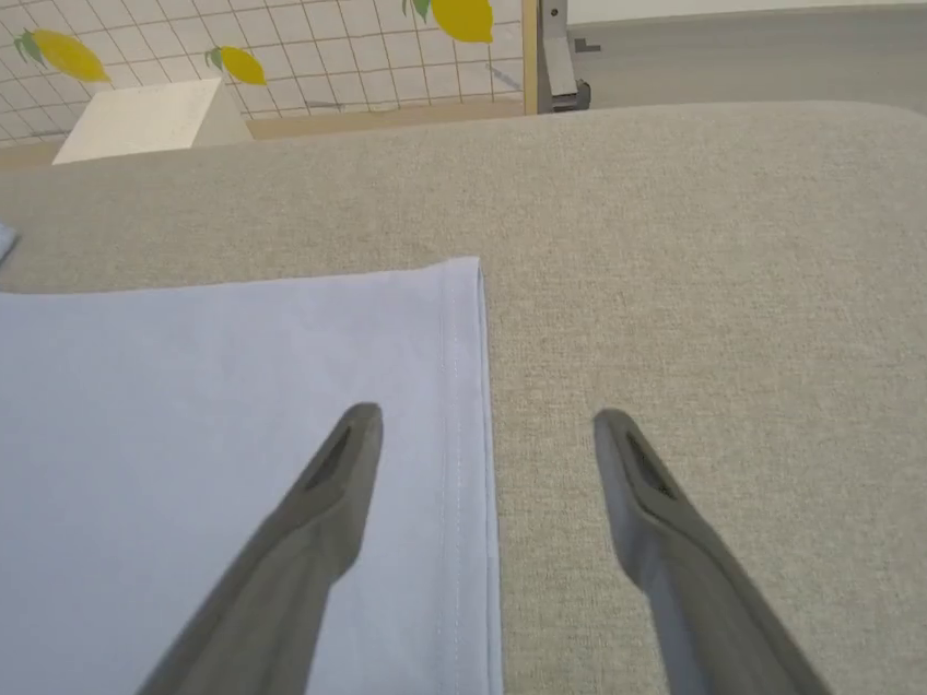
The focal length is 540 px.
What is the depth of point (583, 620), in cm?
19.7
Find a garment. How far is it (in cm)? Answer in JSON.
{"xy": [43, 448], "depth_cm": 25.2}
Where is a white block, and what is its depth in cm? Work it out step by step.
Position in the image: (178, 115)
Edge pixels: (74, 127), (240, 109)
Apparent span = √((240 - 74)² + (127 - 109)²) = 167 px
Physical span ≈ 24.8 cm
Distance from the camera = focal length × physical span / apparent span = 540 × 24.8 / 167 = 80.2 cm
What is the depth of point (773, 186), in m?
0.304
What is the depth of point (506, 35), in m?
0.754
